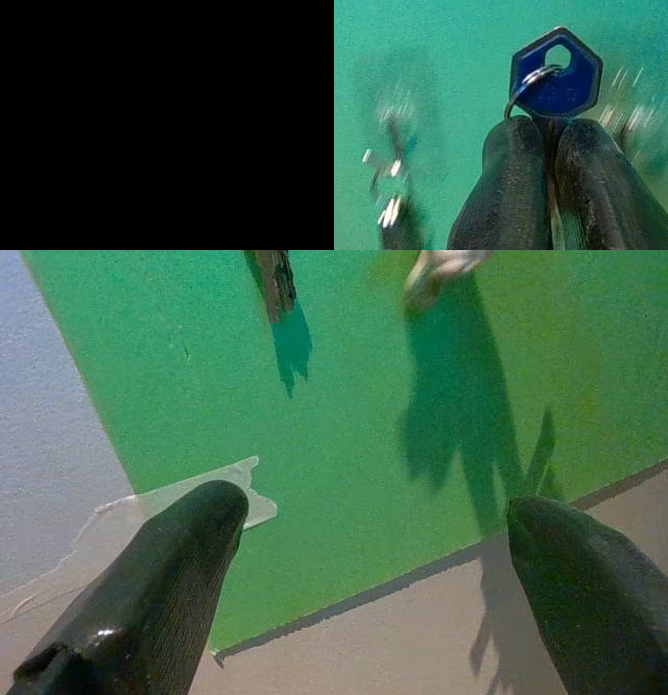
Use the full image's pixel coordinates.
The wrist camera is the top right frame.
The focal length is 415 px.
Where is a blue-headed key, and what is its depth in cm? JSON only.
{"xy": [557, 80], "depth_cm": 9.7}
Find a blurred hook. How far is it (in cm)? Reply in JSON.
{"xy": [641, 120], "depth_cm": 11.7}
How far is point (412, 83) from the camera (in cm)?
15.8
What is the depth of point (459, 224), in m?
0.068
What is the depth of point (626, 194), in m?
0.068
